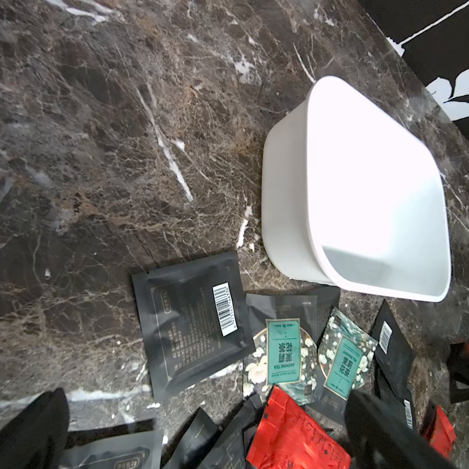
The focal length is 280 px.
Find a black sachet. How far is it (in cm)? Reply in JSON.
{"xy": [192, 319], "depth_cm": 20.0}
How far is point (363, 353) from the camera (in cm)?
29.7
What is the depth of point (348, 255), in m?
0.313
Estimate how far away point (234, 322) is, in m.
0.222
